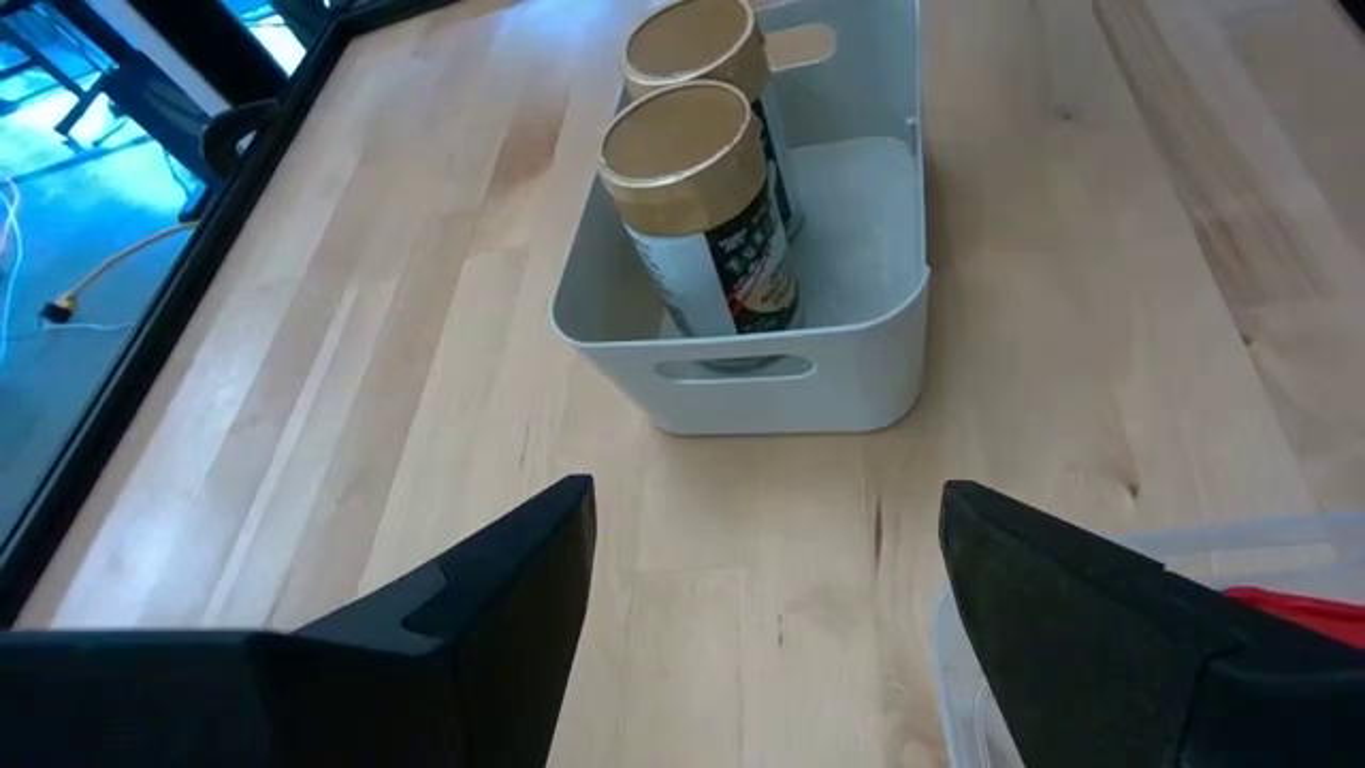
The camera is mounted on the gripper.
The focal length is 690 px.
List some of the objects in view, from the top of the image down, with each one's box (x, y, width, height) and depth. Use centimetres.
- can with gold lid: [623, 0, 181, 237]; 27.4 cm
- gray plastic bin: [552, 0, 378, 435]; 23.6 cm
- can with gold lid: [599, 81, 199, 256]; 23.1 cm
- clear plastic container: [934, 512, 431, 256]; 21.3 cm

